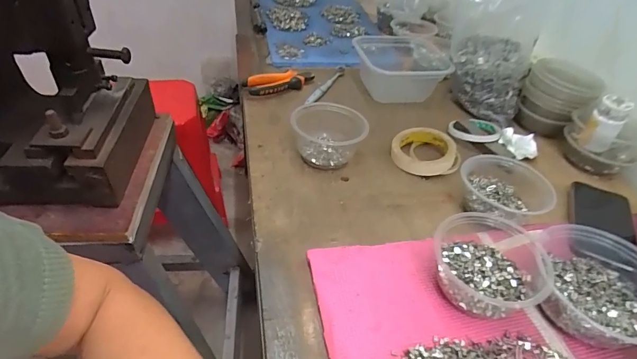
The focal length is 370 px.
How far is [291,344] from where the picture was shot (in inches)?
14.41

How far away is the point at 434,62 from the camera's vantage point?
32.50 inches

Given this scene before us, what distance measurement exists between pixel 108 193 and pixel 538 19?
88.8 cm

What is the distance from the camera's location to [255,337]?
1.114m

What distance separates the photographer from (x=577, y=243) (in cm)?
46.1

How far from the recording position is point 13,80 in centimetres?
52.7

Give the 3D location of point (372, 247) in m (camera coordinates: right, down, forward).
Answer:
(0.065, 0.083, 0.453)

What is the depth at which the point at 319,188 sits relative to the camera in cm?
53.6

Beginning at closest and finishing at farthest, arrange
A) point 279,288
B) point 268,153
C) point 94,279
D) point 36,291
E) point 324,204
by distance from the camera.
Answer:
1. point 36,291
2. point 94,279
3. point 279,288
4. point 324,204
5. point 268,153

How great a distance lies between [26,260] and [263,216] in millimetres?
272

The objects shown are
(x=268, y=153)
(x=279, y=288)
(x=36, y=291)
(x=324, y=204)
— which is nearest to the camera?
(x=36, y=291)

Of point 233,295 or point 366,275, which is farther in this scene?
point 233,295

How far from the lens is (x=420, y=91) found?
0.747 metres

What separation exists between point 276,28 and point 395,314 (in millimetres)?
789

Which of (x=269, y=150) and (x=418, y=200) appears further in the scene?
(x=269, y=150)

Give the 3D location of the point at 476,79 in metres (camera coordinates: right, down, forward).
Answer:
(0.291, -0.185, 0.689)

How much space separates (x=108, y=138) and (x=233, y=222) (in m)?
0.862

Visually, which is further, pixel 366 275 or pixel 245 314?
pixel 245 314

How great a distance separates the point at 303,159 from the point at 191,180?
33.8 centimetres

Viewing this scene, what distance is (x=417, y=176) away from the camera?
1.884ft

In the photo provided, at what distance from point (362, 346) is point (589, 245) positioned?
308mm

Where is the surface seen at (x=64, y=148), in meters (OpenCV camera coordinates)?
(-0.322, -0.039, 0.473)

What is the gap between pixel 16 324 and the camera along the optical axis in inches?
9.30
